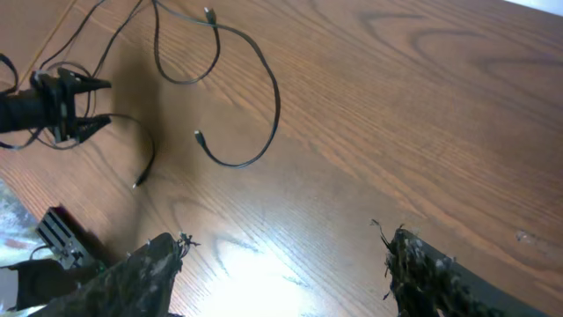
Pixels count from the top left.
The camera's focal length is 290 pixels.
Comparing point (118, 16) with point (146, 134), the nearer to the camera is point (146, 134).
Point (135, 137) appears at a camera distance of 23.4 inches.
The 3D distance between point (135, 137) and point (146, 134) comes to 1.2 inches.
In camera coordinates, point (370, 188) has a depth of 17.2 inches.
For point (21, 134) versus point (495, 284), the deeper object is point (21, 134).
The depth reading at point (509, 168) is 15.3 inches.
